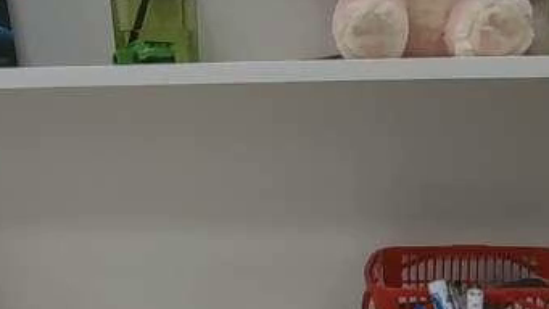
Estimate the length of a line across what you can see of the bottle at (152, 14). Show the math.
Actual size ≈ 10.0 cm
Edges: (113, 16), (197, 13)
Size in pixels = √((197 - 113)² + (16 - 13)²) = 84 px
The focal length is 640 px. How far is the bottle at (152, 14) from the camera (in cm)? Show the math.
Depth = focal length × actual size / size in pixels = 640 × 10.0 / 84 = 76.2 cm
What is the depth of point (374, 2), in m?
0.563
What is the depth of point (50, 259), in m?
0.880
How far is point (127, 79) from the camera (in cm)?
47.1
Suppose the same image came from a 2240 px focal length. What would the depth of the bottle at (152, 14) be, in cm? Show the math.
Depth = focal length × actual size / size in pixels = 2240 × 10.0 / 84 = 266.7 cm
